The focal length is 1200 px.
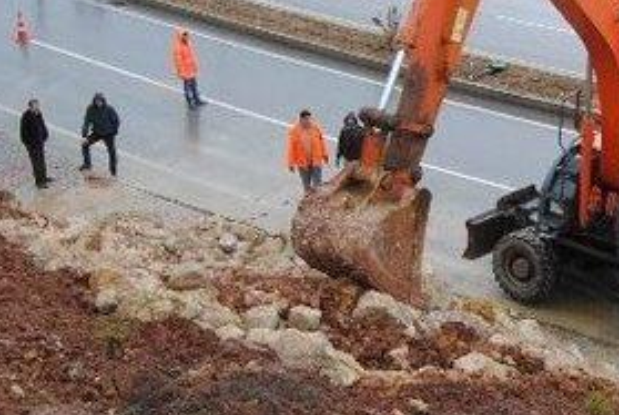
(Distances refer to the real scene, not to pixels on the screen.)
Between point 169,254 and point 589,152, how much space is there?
4468 mm

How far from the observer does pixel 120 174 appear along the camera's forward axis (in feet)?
53.6

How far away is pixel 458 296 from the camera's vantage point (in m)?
12.6

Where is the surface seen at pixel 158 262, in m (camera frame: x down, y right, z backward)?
(0.56, -1.51, -12.26)

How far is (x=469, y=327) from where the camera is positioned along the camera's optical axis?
10683 millimetres

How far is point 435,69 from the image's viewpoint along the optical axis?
10539 millimetres

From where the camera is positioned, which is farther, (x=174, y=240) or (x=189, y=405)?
(x=174, y=240)

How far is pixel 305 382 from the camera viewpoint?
7.95m

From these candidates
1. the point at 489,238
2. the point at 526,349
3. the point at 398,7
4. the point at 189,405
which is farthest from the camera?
the point at 398,7

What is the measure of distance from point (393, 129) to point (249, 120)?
789cm

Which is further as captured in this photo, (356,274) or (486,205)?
(486,205)

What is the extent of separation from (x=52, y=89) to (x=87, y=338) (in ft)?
37.0

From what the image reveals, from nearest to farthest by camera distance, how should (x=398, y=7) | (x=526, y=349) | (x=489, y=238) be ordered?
(x=526, y=349), (x=489, y=238), (x=398, y=7)

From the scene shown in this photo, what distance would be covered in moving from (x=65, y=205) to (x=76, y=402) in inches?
307

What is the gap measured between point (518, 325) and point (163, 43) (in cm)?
1245

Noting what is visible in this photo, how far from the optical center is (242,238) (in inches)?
525

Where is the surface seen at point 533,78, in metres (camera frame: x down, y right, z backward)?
(-2.09, 3.63, -19.23)

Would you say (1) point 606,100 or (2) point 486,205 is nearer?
(1) point 606,100

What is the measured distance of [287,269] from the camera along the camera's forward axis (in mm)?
11452

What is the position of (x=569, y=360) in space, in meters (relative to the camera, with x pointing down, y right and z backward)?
(1.37, 2.32, -10.56)

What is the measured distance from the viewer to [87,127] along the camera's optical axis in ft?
51.9

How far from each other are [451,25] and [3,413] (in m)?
5.25

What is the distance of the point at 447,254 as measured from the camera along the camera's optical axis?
1374cm
